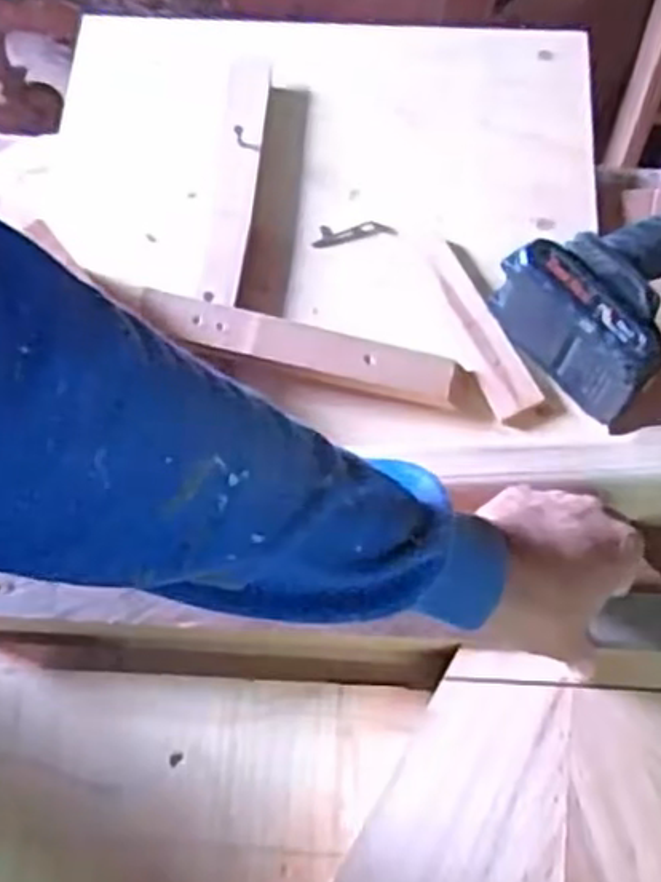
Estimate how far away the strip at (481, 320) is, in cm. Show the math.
Endpoints: (425, 243), (526, 413)
True size ≈ 13.9 cm
Size in the image = √((526 - 425)² + (413 - 243)²) = 198 px
Focal length ≈ 960 px
Depth = focal length · true size / size in the image = 960 · 13.9 / 198 = 67.4 cm
